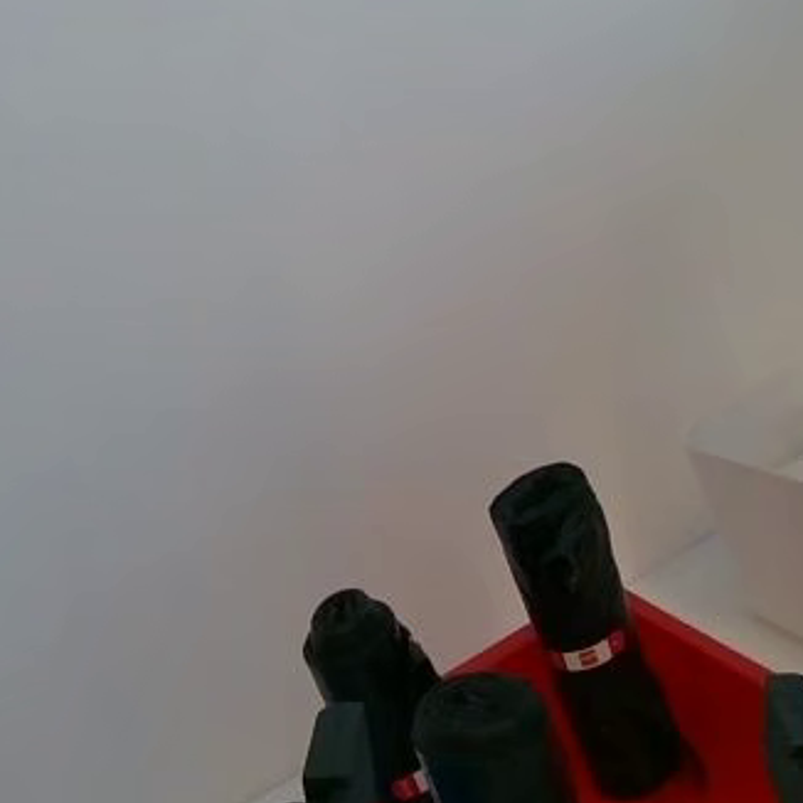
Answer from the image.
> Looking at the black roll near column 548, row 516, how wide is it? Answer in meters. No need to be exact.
~0.04 meters
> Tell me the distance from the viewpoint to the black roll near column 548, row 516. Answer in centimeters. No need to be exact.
~40 centimeters
